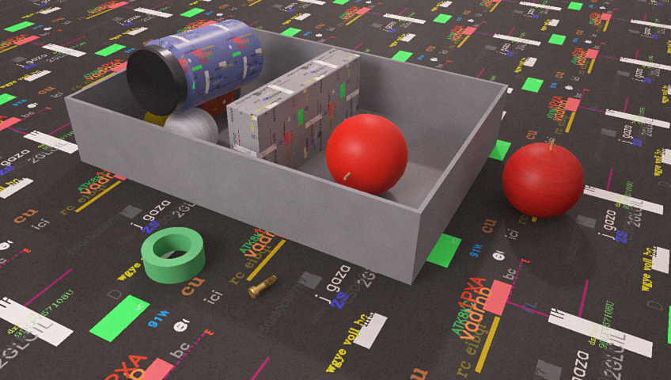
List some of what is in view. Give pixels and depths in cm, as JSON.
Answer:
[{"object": "bolt", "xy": [261, 286], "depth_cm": 47.0}]

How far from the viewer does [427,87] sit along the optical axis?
0.673m

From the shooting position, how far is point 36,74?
80.0 centimetres

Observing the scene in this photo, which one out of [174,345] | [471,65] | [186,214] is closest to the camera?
[174,345]

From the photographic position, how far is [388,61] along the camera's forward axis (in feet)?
2.229

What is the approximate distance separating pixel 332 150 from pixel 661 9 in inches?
34.03

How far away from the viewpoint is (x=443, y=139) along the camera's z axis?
67.4 cm

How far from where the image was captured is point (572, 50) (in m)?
0.914

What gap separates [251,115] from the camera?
0.530 metres

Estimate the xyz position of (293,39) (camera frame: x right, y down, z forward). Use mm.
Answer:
(-53, -188, 728)

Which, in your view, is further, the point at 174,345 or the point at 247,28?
the point at 247,28

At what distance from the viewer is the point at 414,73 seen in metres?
0.672

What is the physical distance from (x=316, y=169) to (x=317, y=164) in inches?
0.43

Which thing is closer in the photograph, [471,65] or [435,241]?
[435,241]

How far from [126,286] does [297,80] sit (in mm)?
257

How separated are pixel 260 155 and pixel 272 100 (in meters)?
0.054

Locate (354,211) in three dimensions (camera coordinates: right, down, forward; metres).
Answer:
(0.016, 0.018, 0.473)

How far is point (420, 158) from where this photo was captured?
0.640m
